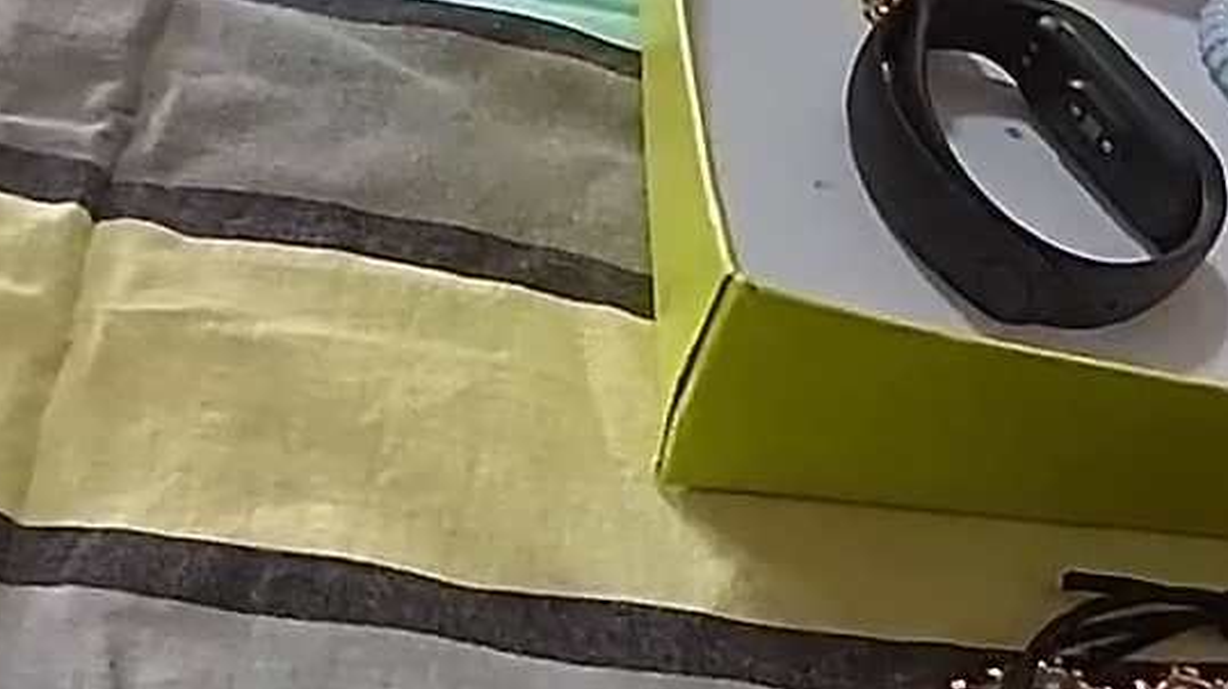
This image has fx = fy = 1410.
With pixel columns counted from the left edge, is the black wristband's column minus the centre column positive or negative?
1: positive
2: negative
1
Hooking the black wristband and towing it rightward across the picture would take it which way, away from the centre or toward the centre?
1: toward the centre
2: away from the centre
2
